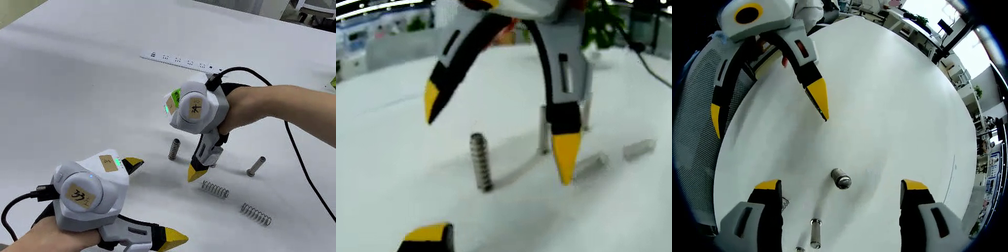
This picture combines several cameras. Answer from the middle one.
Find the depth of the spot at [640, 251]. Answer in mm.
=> 110 millimeters, roughly.
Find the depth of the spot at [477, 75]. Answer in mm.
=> 585 millimeters, roughly.
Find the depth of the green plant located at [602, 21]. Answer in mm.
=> 570 millimeters, roughly.
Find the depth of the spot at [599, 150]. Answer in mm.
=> 237 millimeters, roughly.
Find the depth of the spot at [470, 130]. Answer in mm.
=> 302 millimeters, roughly.
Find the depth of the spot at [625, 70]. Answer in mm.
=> 686 millimeters, roughly.
